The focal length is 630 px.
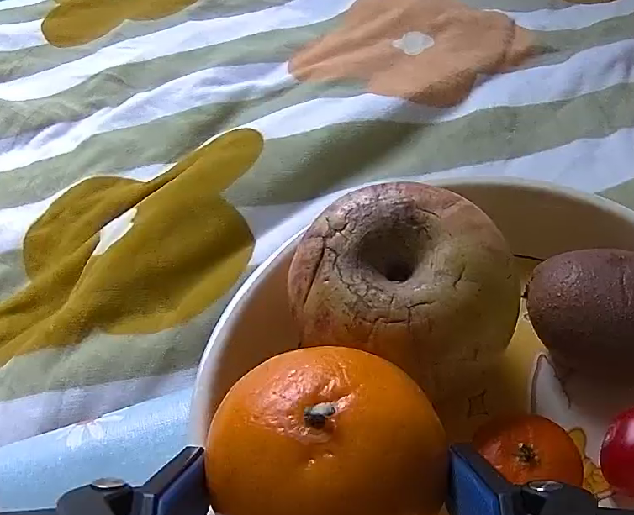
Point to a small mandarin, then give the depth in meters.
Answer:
(532, 449), 0.165 meters

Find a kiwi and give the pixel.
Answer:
(612, 315)

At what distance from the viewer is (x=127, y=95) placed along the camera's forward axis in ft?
2.32

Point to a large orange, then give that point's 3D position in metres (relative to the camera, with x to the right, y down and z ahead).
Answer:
(326, 462), at (0.002, 0.041, 0.122)

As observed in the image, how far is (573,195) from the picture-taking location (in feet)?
0.76

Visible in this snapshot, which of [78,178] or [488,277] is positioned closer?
[488,277]

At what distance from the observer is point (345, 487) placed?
12.0cm

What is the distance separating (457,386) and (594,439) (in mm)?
61

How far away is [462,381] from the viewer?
0.18 meters

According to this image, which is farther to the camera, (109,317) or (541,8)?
(541,8)

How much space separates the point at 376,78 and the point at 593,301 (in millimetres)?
503

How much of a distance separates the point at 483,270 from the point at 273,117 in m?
0.47

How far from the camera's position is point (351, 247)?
0.19 metres

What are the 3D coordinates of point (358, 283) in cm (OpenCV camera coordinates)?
(1.2, 0.7, 18.0)

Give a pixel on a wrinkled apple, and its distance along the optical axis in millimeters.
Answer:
(402, 273), 186 millimeters

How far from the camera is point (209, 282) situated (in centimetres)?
49.4

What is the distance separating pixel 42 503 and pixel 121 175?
0.46m

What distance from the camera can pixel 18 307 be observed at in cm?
51.1

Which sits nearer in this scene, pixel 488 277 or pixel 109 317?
pixel 488 277

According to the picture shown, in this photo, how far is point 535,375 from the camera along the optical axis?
0.698 ft

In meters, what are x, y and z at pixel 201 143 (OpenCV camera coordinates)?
(-0.119, -0.119, 0.635)
